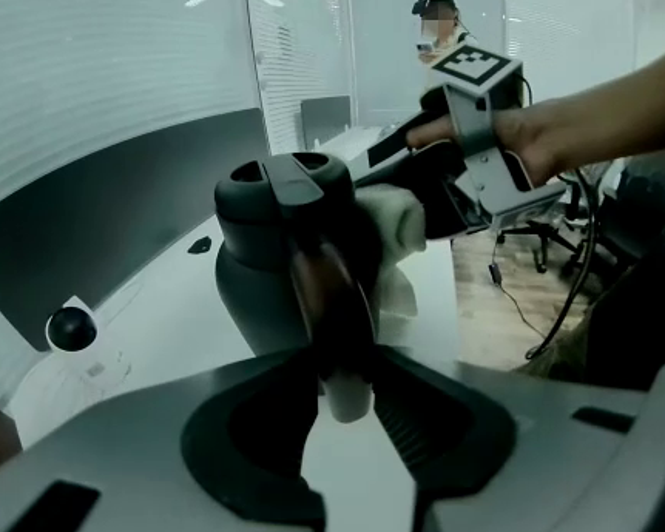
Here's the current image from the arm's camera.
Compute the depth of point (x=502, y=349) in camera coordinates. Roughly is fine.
95 centimetres from the camera.

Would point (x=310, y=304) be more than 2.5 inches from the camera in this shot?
Yes

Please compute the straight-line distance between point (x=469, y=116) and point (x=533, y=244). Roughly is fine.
203 centimetres or so.

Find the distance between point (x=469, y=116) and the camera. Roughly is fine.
Depth: 13 centimetres.

